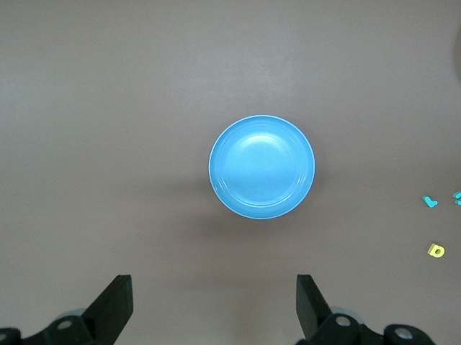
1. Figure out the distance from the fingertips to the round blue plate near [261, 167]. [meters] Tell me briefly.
0.387 m.
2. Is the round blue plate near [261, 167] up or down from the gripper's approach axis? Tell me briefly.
It's up in the gripper's frame.
